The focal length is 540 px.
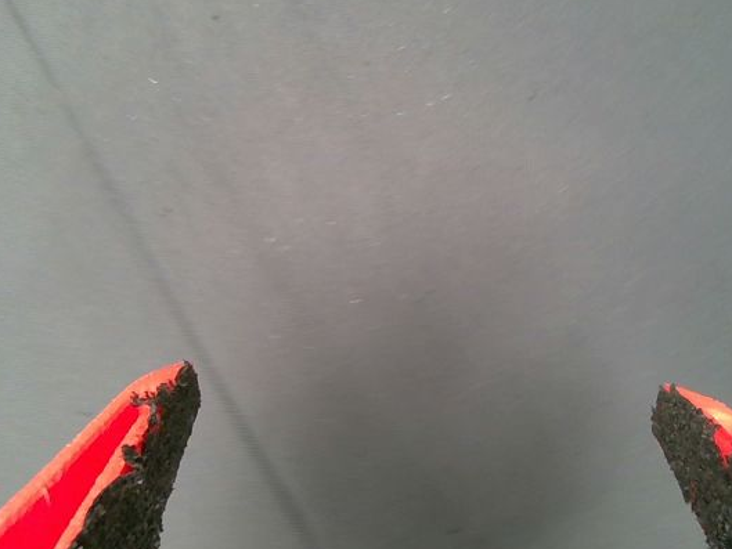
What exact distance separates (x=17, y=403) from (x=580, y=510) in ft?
0.650

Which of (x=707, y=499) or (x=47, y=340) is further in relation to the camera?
(x=47, y=340)

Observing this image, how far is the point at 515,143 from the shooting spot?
0.190 meters

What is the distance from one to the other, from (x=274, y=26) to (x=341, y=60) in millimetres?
26

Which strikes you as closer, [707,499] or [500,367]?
[707,499]

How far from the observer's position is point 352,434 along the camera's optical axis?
0.187m

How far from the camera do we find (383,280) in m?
0.188

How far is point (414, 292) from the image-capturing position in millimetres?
188

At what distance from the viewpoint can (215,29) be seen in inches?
7.26

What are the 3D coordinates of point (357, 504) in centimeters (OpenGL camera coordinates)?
(-0.3, -8.0, -18.7)

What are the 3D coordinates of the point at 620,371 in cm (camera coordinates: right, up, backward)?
(9.2, -3.5, -19.2)

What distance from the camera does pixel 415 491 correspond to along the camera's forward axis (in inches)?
7.41

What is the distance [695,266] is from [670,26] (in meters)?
0.089

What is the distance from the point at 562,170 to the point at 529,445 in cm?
9.9

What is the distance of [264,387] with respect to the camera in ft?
0.609

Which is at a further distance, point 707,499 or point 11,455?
point 11,455

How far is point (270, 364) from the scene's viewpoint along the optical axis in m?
0.186

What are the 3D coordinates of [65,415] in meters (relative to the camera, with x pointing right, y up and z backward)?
(-0.101, -0.047, -0.183)

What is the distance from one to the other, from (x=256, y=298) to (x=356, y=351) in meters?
0.039

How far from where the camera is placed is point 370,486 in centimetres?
18.7
